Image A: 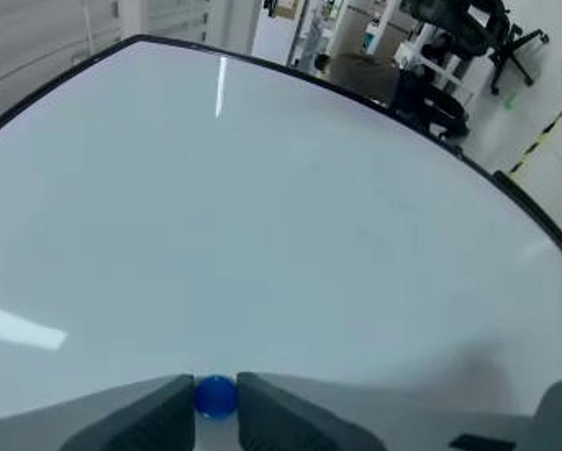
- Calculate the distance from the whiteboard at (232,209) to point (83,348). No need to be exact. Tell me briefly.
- It's about 14 cm.
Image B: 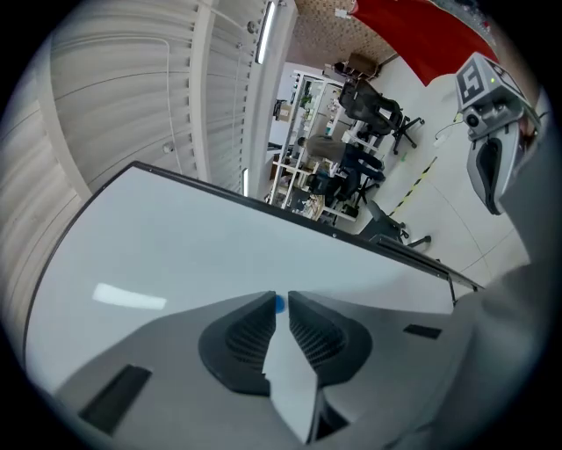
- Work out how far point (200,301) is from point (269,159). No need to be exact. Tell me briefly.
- About 476 cm apart.
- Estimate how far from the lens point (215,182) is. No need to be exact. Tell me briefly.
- Depth: 313 cm.
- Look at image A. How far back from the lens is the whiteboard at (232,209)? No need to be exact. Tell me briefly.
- The depth is 18 cm.
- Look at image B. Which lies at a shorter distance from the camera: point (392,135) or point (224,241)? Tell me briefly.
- Point (224,241) is closest.
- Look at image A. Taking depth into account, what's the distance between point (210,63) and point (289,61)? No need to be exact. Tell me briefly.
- Looks like 403 cm.
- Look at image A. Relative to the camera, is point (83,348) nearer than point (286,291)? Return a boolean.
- true
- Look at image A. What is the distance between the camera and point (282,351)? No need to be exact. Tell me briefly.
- The camera is 14 cm from point (282,351).
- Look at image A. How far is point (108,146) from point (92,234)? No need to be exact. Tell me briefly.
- Estimated: 10 cm.
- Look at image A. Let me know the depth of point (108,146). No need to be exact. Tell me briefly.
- Point (108,146) sits about 18 cm away.
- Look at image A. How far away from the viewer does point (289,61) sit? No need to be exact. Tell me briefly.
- About 361 cm.
